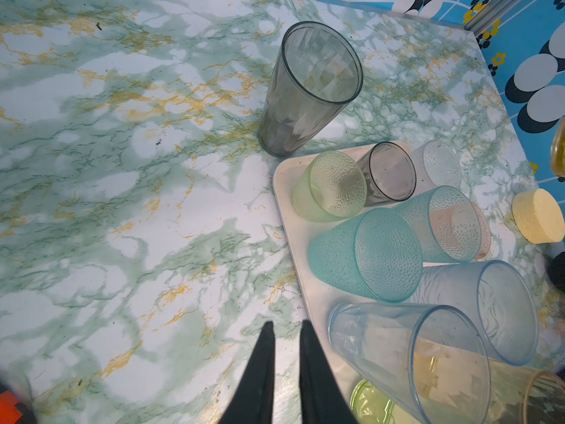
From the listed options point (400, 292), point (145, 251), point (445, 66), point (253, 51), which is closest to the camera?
point (400, 292)

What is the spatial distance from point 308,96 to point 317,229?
0.172m

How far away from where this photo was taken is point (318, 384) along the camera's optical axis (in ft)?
0.217

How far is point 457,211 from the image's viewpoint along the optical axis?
0.856 feet

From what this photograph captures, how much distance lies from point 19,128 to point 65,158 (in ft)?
0.160

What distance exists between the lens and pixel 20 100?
0.244m

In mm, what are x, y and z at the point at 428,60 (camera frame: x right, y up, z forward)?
(323, 312, 499)

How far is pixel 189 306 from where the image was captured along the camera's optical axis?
0.261 meters

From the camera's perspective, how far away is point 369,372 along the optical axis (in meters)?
0.219

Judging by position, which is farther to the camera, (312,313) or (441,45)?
(441,45)

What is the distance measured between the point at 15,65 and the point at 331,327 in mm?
441

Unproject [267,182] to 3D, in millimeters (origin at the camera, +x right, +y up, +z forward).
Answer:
(-19, 38, 318)

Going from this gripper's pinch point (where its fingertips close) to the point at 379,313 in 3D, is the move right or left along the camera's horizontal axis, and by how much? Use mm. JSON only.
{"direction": "right", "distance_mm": 91}

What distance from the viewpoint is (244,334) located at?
274 millimetres

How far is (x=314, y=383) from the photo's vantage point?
67 mm

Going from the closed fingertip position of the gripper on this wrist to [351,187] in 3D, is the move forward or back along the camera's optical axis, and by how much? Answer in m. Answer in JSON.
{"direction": "forward", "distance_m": 0.163}

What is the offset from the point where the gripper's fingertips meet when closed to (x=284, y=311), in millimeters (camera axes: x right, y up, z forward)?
(3, -66, 196)

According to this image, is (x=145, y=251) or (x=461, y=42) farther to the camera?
(x=461, y=42)

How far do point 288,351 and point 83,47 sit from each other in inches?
16.23

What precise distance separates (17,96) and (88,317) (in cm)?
22.3

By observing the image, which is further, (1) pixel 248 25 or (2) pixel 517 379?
(1) pixel 248 25

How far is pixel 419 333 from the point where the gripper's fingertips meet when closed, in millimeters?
151

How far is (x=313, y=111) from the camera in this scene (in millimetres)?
213

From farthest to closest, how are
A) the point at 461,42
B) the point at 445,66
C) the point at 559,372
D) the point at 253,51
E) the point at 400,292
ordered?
1. the point at 461,42
2. the point at 445,66
3. the point at 559,372
4. the point at 253,51
5. the point at 400,292

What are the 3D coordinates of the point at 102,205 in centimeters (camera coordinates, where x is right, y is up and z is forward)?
(-18.8, 0.7, 25.1)

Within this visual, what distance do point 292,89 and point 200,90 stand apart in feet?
0.559

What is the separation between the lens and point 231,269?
0.926 feet
